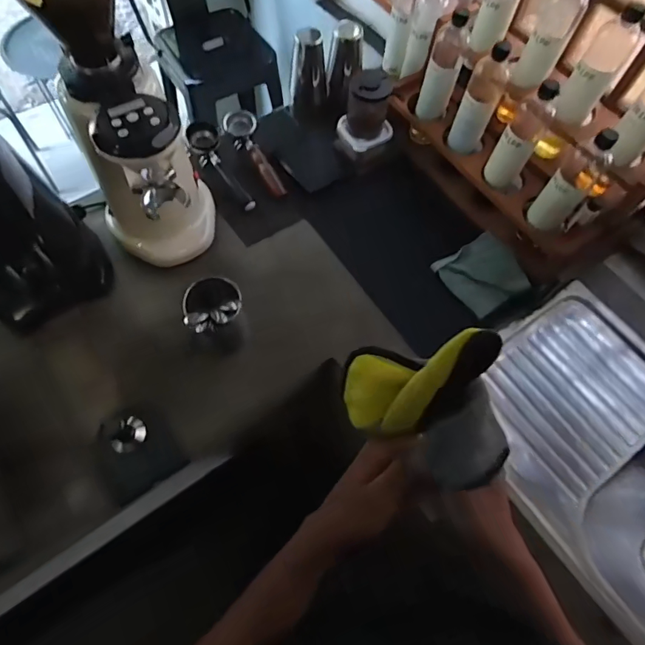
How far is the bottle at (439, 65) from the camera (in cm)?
90.6
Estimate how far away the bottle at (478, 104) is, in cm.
86.7
